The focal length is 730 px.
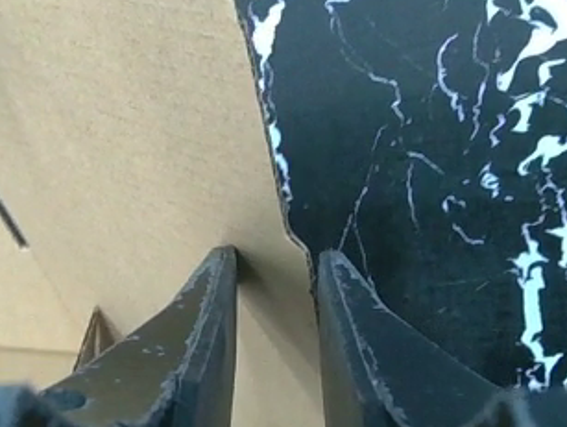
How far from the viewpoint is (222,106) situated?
0.426 ft

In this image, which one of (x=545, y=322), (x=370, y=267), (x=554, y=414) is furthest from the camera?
(x=370, y=267)

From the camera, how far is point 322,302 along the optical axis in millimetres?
124

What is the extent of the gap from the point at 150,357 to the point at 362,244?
20.8 centimetres

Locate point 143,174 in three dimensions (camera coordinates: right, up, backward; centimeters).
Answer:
(-3.1, 0.9, -16.1)

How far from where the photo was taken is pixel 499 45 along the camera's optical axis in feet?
0.99

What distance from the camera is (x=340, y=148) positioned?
0.31 m

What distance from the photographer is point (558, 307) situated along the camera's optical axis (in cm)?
26.7

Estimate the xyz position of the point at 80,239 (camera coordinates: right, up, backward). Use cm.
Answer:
(-5.8, -0.7, -20.7)

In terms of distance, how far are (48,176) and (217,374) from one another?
0.12 metres

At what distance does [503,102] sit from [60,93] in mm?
195

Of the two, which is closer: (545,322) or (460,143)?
(545,322)

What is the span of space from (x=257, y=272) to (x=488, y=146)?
0.17 meters

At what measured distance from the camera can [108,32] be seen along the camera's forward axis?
0.440 ft

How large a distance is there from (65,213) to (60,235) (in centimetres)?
1.7

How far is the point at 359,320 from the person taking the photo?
104 mm

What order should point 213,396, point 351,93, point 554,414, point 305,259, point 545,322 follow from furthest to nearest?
point 351,93, point 545,322, point 305,259, point 213,396, point 554,414

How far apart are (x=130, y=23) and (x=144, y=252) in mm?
72

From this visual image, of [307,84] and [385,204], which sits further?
[307,84]

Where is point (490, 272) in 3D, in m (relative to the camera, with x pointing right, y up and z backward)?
(0.079, -0.022, -0.277)

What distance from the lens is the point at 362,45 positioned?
1.045ft

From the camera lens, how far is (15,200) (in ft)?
0.72

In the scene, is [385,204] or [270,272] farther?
[385,204]
